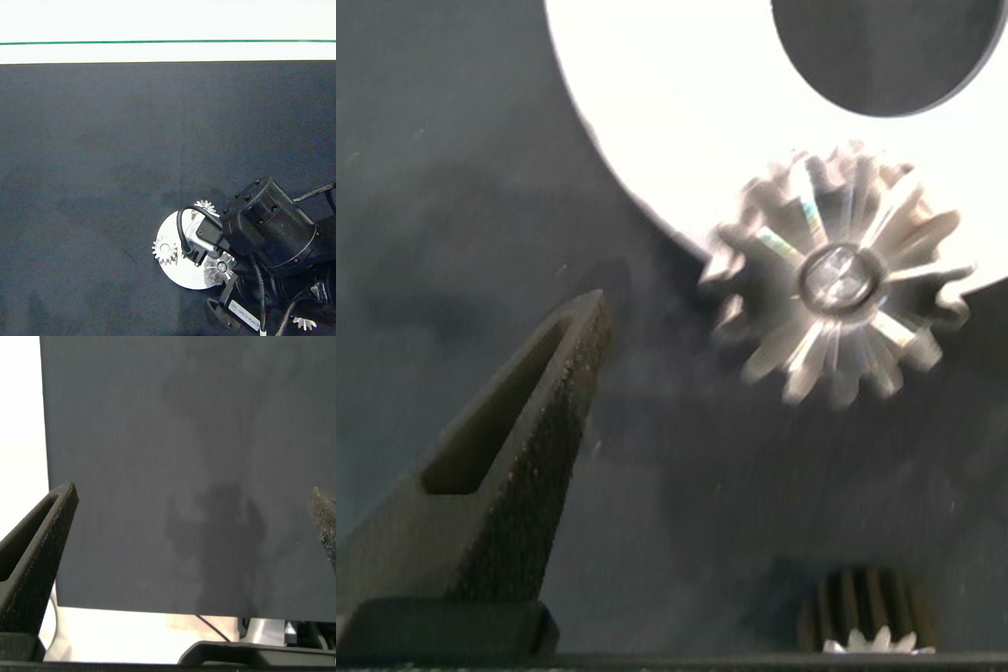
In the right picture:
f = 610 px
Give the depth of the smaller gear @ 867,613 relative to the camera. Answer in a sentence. I'd estimate 17.1 cm.
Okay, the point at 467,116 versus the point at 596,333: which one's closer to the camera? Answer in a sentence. The point at 596,333 is closer to the camera.
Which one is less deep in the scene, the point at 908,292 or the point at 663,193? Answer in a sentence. The point at 908,292 is closest.
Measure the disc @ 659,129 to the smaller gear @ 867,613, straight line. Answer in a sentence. The distance is about 14.6 cm.
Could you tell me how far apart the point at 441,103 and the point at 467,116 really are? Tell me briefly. Around 0.6 cm, point to point.
